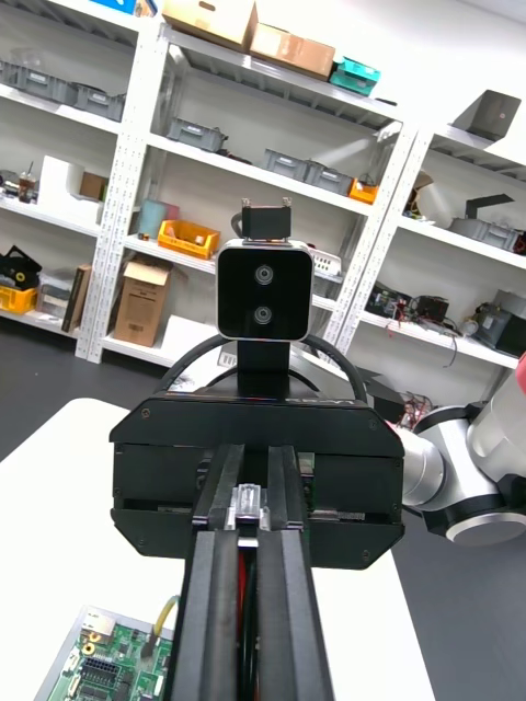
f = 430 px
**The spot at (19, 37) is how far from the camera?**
Its depth is about 239.9 cm.

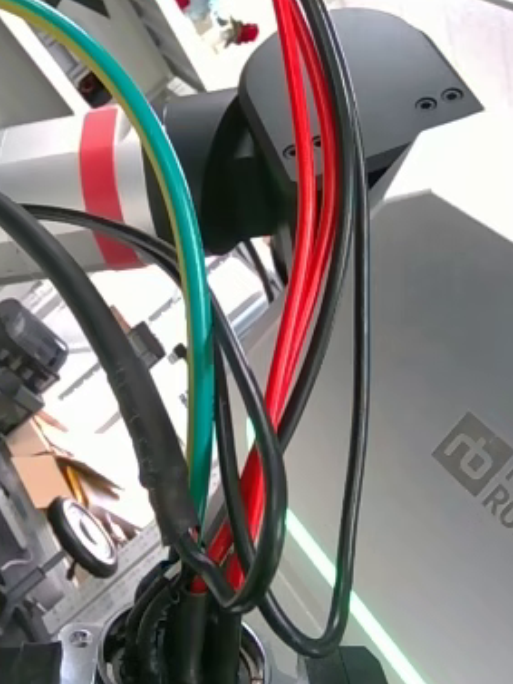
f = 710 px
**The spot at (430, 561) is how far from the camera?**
Its depth is about 19.5 cm.

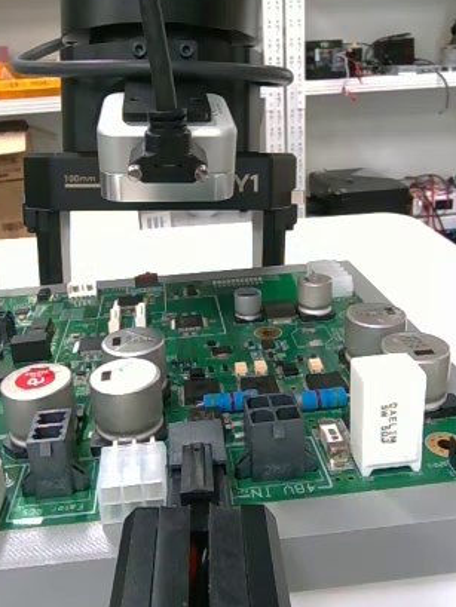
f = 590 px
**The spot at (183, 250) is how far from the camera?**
Its depth is about 72.2 cm.

